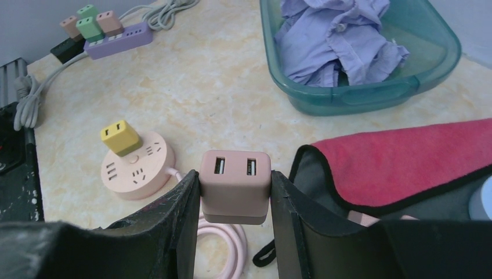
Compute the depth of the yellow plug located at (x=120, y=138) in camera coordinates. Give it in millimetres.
362
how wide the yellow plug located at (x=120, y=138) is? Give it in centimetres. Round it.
4
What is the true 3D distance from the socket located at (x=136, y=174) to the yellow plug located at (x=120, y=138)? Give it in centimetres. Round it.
6
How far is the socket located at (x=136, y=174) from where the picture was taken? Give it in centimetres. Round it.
36
